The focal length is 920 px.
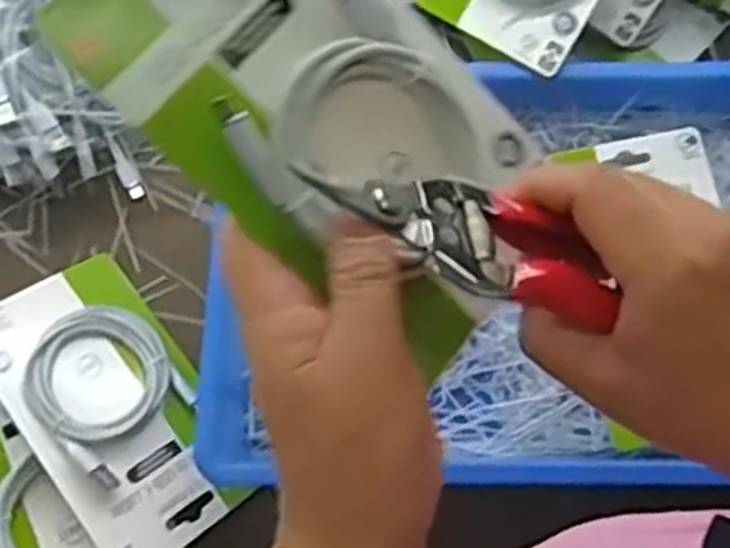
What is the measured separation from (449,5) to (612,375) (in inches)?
12.73

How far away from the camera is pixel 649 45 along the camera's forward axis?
0.579m

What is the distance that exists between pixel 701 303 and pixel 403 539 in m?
0.113

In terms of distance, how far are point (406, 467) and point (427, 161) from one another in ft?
0.352

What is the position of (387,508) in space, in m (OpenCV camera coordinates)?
(0.008, 0.067, 0.282)

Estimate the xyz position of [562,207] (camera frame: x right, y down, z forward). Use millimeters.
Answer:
(64, -22, 293)

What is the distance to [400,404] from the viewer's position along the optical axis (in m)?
0.282

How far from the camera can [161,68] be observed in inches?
11.49

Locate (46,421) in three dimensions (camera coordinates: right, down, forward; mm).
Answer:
(-176, 80, 550)

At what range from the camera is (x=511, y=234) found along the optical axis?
29.8 centimetres

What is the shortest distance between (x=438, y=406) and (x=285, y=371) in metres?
0.299

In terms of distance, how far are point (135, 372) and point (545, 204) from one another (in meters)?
0.354

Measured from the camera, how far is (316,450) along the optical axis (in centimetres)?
28.0

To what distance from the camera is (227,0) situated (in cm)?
30.1

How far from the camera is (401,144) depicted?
325mm

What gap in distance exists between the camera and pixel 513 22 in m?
0.534

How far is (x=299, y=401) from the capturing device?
283 mm

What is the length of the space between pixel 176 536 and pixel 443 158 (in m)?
0.322
